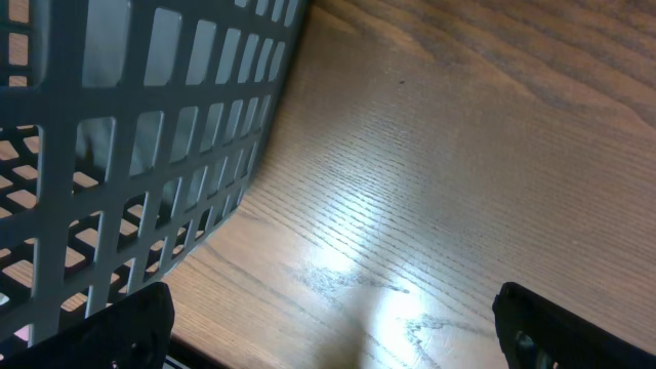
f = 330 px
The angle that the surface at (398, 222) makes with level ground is 0°.
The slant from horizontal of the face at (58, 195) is 89°.
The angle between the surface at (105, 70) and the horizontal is 1°.
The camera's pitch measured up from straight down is 23°.
